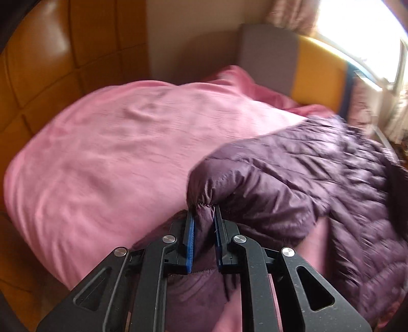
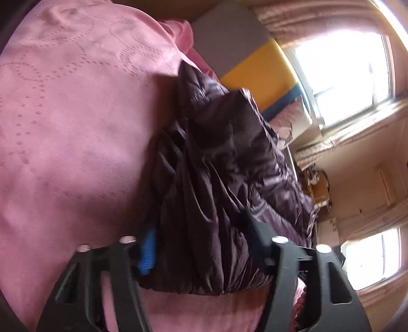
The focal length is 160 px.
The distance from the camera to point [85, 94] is 4.2 inches.
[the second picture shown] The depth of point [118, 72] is 5.7 inches.
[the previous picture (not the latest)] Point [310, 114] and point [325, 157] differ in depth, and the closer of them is point [325, 157].
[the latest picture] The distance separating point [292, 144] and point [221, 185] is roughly 76.0 inches.
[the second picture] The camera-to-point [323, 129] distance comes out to 60.7 inches.
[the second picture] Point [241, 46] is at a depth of 27.4 inches.
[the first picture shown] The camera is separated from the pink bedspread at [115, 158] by 10.7 inches.
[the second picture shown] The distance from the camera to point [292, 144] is 66.5 inches.
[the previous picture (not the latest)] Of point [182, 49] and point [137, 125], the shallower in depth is point [137, 125].
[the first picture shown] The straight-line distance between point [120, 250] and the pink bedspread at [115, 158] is 10.1 inches.
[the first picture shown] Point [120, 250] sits 2.5 inches from the camera.
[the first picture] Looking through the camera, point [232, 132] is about 12.8 inches away.
